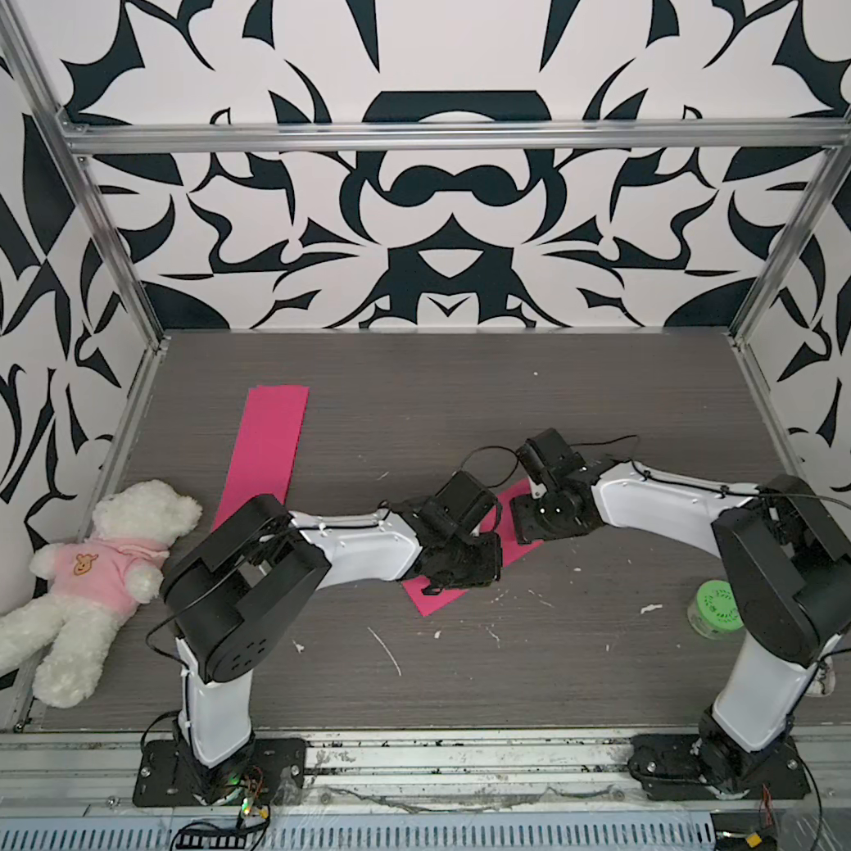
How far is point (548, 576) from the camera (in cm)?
92.3
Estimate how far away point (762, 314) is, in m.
1.21
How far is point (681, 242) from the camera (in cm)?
112.9
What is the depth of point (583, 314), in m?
1.25
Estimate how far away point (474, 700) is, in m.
0.81
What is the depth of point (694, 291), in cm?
120.2
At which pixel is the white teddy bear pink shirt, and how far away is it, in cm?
(95, 581), 83.1 cm
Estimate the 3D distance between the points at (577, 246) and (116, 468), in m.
0.91
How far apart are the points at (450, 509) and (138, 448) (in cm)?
61.6
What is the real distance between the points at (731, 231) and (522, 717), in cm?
87.9
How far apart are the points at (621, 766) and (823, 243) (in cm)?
88.0
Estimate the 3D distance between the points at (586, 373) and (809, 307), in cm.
38.8
